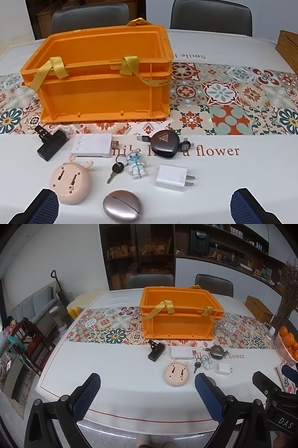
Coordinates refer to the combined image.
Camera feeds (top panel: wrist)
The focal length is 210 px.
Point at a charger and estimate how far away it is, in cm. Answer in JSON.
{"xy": [173, 177], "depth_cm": 32.8}
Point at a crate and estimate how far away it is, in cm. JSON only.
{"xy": [104, 74], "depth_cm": 36.0}
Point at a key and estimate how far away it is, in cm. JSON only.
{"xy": [116, 170], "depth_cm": 36.0}
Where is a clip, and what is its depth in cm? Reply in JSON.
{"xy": [50, 143], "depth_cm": 37.9}
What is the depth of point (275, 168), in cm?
35.2
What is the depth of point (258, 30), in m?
1.174
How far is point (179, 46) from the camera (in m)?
0.699
